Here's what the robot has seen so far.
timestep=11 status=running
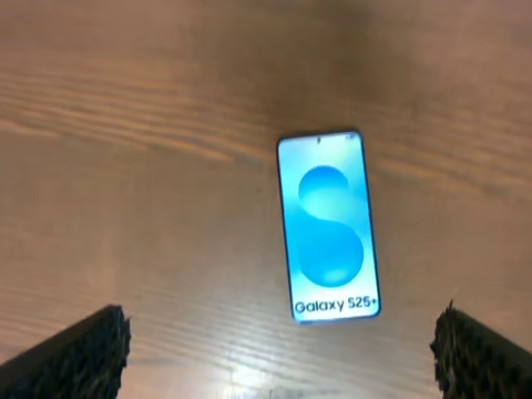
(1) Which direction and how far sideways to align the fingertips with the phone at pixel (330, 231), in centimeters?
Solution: Right: 4.0 cm.
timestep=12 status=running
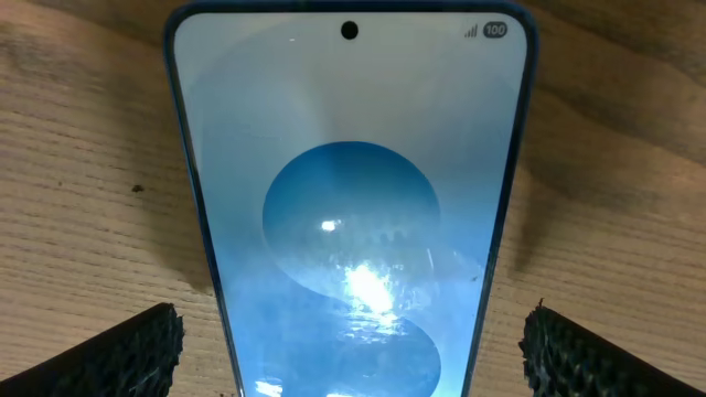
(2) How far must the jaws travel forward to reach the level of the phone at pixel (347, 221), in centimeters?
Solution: 0.7 cm.
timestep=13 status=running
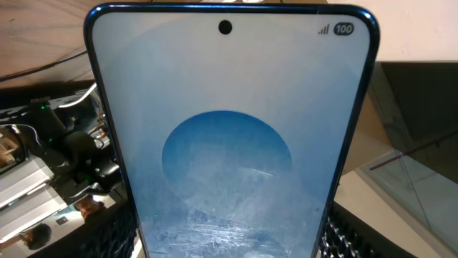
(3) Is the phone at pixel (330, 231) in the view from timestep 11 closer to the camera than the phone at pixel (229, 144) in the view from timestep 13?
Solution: No.
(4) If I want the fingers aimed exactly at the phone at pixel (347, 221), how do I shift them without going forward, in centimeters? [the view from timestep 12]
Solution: Left: 0.1 cm / up: 2.8 cm.
